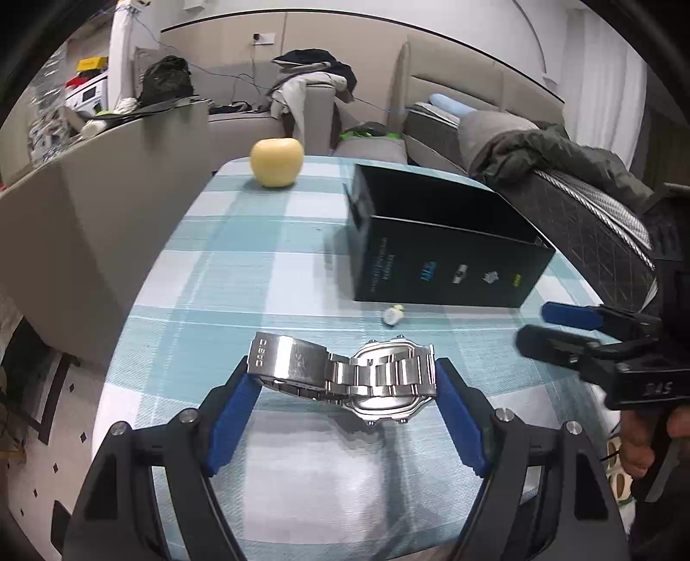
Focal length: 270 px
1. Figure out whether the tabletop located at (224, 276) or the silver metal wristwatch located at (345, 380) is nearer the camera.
The silver metal wristwatch
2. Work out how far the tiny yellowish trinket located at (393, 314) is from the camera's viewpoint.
18.9 centimetres
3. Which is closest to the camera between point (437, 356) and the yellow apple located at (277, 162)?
Point (437, 356)
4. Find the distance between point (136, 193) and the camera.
22.6 centimetres
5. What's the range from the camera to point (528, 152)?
58.9 centimetres
